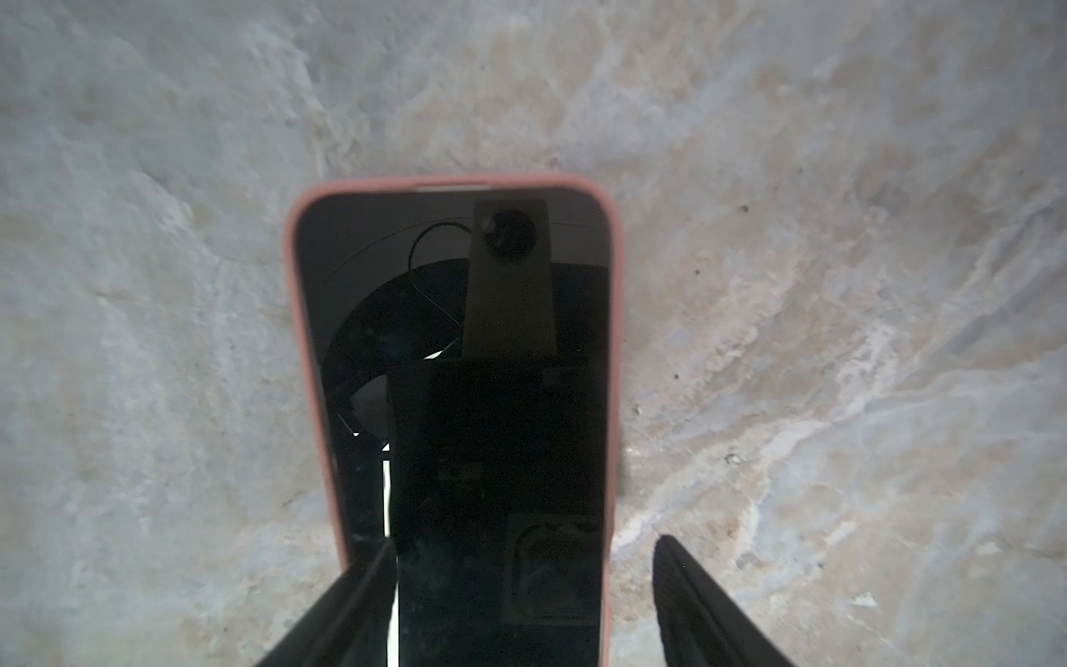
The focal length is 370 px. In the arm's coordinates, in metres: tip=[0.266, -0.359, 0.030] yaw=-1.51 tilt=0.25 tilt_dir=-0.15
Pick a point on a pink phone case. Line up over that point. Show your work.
Pink phone case: at (564, 182)
Where the gripper would land: (519, 530)
Error right in the image: about 0.011 m
Error up in the image: about 0.085 m
Image right, in the arm's axes = (cos(yaw), sin(yaw)) = (cos(-1.51), sin(-1.51)) = (0.061, -0.998)
Image up, in the arm's axes = (-sin(yaw), cos(yaw)) = (0.998, 0.061)
Move = error right * image right + error up * image up = 0.011 * (0.061, -0.998) + 0.085 * (0.998, 0.061) = (0.086, -0.006) m
Goal = tip + move = (0.266, -0.359) + (0.086, -0.006) = (0.352, -0.365) m
Length of the move = sqrt(0.086^2 + (-0.006)^2) = 0.086 m
Lined up before moving (within 0.02 m)? 0.086 >= 0.02, so no
